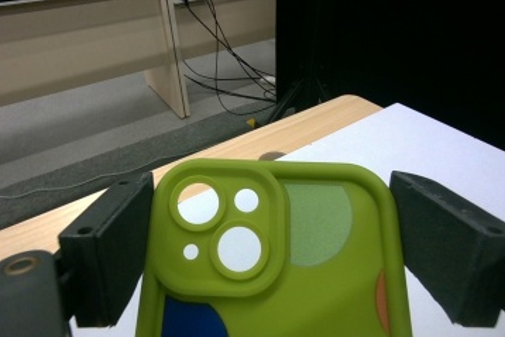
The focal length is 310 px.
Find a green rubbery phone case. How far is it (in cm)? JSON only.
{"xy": [275, 260], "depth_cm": 8.5}
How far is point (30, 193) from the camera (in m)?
1.306
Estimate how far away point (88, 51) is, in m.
1.306
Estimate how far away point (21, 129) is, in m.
1.698
